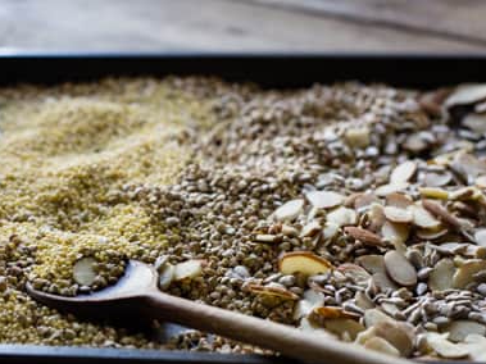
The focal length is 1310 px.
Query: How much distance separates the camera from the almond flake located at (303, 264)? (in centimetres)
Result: 43.5 centimetres
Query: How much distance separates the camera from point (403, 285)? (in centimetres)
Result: 43.1 centimetres
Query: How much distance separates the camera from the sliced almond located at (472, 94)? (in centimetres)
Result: 51.4 centimetres
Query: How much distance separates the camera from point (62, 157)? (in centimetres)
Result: 49.5 centimetres
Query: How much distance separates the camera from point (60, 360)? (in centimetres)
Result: 39.1 centimetres
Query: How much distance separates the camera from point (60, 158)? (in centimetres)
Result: 49.4 centimetres
